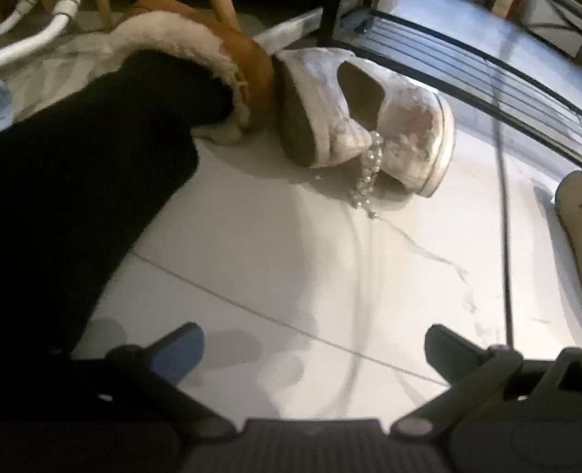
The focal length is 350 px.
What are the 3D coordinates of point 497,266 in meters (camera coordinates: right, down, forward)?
(0.188, 0.026, 0.269)

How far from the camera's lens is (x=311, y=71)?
0.27 m

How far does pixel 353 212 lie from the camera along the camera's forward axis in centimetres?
28.4

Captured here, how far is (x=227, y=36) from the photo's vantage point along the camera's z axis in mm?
266

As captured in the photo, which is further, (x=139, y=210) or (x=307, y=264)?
(x=307, y=264)

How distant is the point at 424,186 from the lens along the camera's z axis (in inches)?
9.98

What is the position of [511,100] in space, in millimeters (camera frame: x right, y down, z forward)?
(430, -274, 533)

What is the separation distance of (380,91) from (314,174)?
0.346 ft

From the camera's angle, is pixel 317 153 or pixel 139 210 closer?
pixel 139 210

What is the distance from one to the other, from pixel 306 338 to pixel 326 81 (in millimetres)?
205

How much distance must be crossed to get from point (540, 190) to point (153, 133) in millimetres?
447

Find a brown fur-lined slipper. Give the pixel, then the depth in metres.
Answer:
(217, 51), 0.260 metres

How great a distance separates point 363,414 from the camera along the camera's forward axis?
18.4 cm

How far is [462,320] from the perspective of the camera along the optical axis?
0.758 ft

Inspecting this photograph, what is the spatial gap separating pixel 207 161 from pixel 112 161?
12.5 cm

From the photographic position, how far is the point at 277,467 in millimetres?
48

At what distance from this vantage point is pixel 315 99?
0.25m
